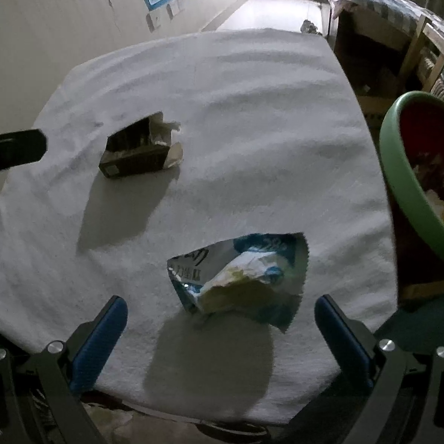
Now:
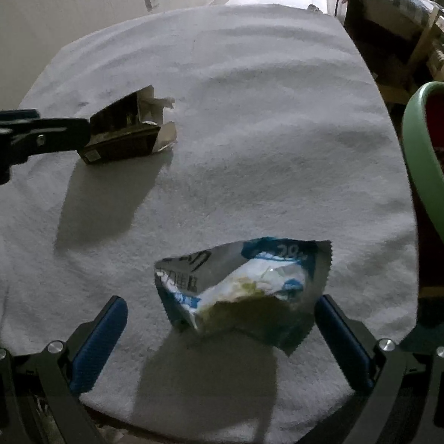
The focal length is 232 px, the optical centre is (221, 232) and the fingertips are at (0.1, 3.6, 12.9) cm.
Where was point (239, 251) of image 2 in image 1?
[232, 246]
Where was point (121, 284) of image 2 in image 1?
[136, 277]
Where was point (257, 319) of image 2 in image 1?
[249, 301]
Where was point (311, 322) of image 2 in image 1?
[296, 304]
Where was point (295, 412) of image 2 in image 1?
[289, 388]
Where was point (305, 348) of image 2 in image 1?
[295, 328]
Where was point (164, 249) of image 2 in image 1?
[173, 246]
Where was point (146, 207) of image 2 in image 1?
[158, 213]
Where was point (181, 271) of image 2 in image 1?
[187, 266]
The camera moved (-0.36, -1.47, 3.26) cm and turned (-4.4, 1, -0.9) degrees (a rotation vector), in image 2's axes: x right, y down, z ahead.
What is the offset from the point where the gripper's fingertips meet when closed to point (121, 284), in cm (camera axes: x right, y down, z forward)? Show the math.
In image 1: (136, 277)
Lens distortion: too large to triangulate
Estimated depth ≈ 14.8 cm
Right of the camera ≈ -7.0 cm
Down from the camera ≈ 3.6 cm
From the fingertips = (right, down, depth) - fingertips = (-7.0, 3.6, 14.8) - (0.1, 3.6, 12.9) = (-7.1, 0.0, 1.9) cm
Between the fingers? no
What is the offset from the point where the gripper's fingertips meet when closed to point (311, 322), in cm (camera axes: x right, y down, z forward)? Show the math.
In image 1: (296, 304)
Lens distortion: too large to triangulate
Estimated depth ≈ 11.2 cm
Right of the camera ≈ 4.9 cm
Down from the camera ≈ 4.9 cm
From the fingertips = (right, down, depth) - fingertips = (4.9, 4.9, 11.2) - (0.1, 3.6, 12.9) = (4.8, 1.3, -1.7) cm
Between the fingers? maybe
